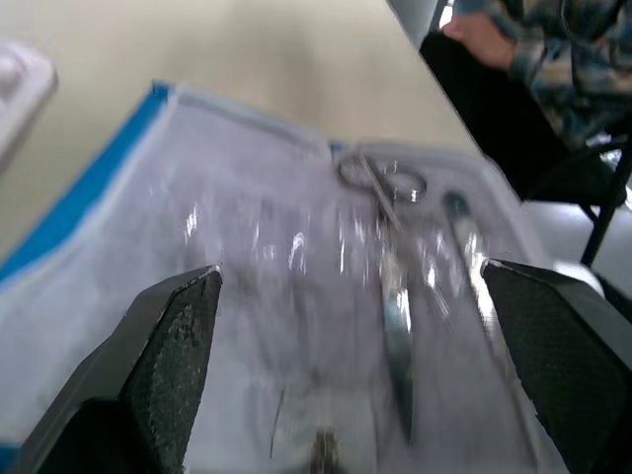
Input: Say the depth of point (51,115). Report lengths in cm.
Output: Roughly 19.7 centimetres from the viewpoint.
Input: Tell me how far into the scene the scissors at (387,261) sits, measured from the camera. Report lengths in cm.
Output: Its depth is about 15.0 centimetres.
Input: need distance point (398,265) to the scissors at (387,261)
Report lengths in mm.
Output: Looks like 4 millimetres.
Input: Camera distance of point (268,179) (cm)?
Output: Looks like 17.6 centimetres.
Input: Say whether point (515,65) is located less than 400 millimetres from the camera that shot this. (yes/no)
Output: no
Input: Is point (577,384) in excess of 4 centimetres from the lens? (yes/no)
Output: yes
